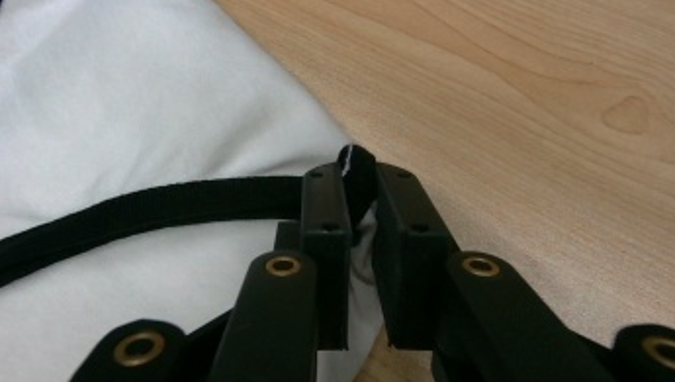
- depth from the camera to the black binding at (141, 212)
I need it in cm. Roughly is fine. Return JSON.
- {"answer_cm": 9}
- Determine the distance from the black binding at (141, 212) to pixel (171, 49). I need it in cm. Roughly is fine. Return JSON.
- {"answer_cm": 6}
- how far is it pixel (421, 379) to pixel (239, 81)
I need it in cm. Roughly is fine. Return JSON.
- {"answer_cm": 10}
